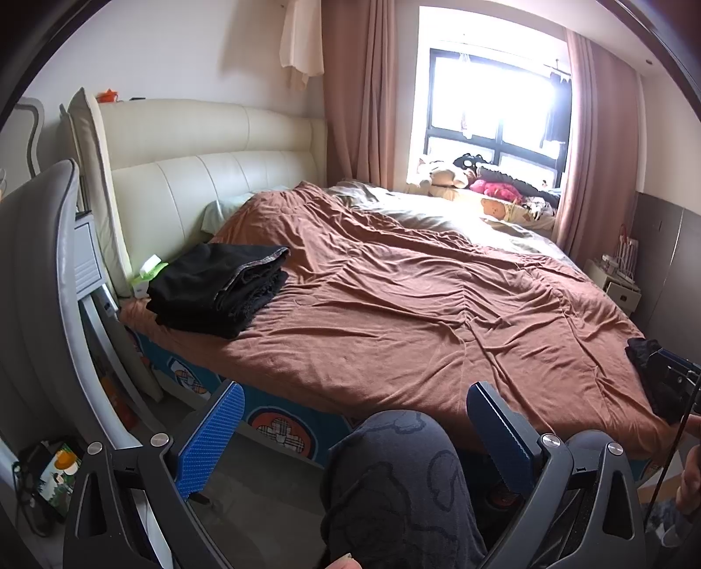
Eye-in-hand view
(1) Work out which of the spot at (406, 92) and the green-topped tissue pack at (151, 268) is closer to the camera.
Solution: I'd say the green-topped tissue pack at (151, 268).
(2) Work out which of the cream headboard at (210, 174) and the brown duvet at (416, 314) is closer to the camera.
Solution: I'd say the brown duvet.
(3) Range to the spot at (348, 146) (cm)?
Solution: I'd say 170.5 centimeters.
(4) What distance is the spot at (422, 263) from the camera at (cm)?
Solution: Depth: 90.6 centimeters.
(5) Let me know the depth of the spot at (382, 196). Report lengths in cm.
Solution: I'd estimate 152.6 centimeters.
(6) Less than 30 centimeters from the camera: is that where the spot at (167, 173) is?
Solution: No
